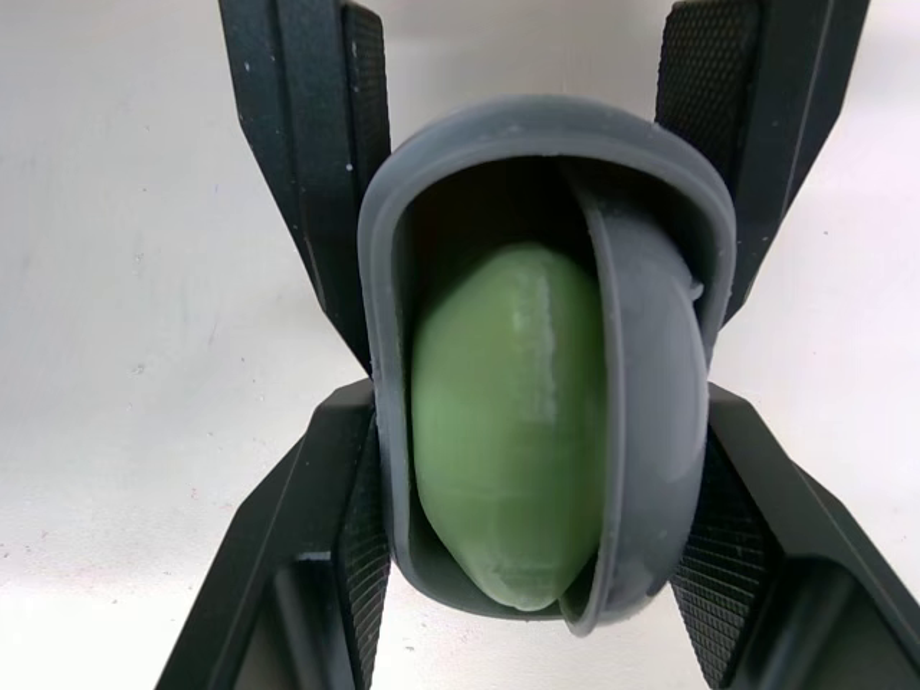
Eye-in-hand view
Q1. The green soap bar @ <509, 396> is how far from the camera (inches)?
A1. The depth is 2.2 in.

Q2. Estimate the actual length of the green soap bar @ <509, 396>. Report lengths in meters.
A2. It measures roughly 0.041 m.

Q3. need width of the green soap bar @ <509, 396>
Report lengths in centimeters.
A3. Around 2.1 cm across.

